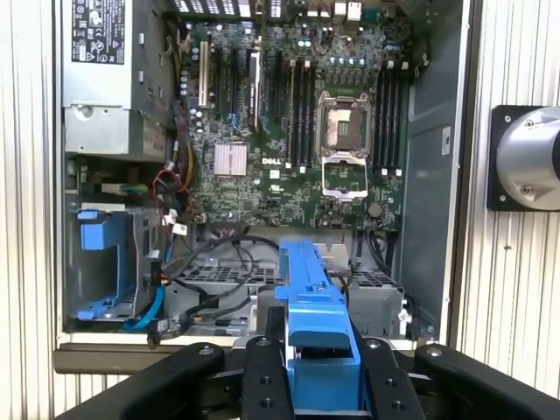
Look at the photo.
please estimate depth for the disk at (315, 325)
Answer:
4.4 inches
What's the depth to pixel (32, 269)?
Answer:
20.9 inches
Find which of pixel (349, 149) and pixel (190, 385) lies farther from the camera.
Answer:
pixel (349, 149)
